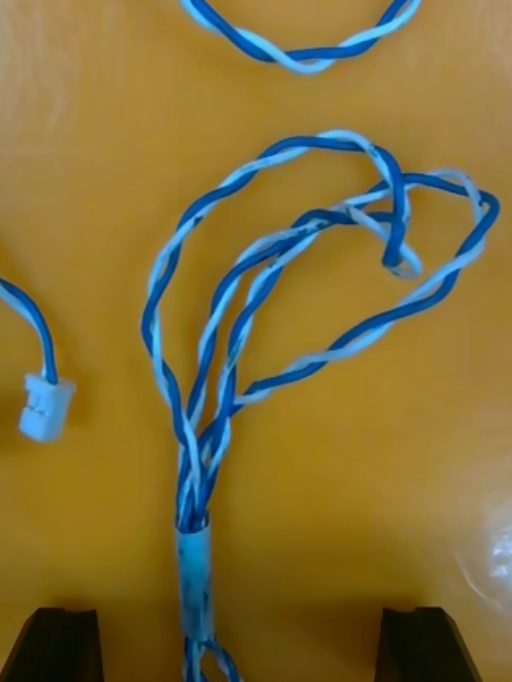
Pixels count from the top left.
For the point at (48,52) and the point at (427,611), whose distance to the camera is larger?
point at (427,611)
How far is the point at (147,659) from where the picture was taken (inches)? Leave out the unit.
4.1
Estimate how far from the lens the point at (158,671) is. In inches, please. Leave out the unit.
4.2
What is the depth value of the point at (26,632) (inches)? Leave out the unit.
3.7
Can you tell how far the point at (389,674) is from the camera (inches)? Leave out the unit.
3.7
Taking 5 in as the threshold, is the point at (301,403) beyond it from the camera? (Y/N)
N
How far does the point at (301,403) sit from the point at (26,632) (inches)? Leave out the unit.
2.2
